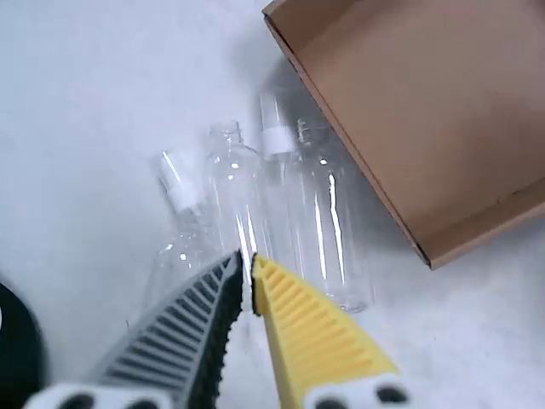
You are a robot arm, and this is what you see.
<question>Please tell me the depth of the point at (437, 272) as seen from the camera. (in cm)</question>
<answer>Approx. 22.7 cm.</answer>
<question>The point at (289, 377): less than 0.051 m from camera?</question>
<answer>No.</answer>
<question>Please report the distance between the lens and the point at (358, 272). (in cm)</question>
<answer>Approx. 23.8 cm.</answer>
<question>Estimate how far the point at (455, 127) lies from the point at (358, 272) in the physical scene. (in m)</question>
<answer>Approx. 0.103 m.</answer>
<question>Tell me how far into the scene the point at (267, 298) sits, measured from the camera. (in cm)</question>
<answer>Approx. 11.4 cm.</answer>
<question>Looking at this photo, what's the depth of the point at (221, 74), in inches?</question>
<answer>Approx. 10.3 in.</answer>
